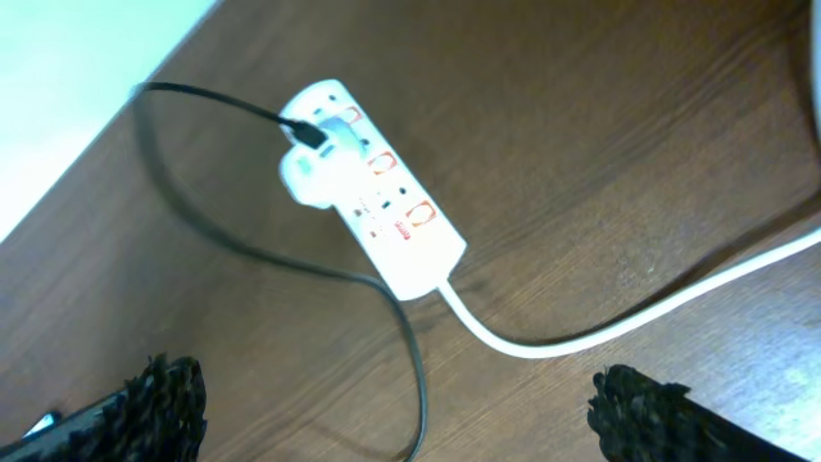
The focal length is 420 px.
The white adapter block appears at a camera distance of 32.9 centimeters.
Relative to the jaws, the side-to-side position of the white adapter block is 4.5 centimeters left.
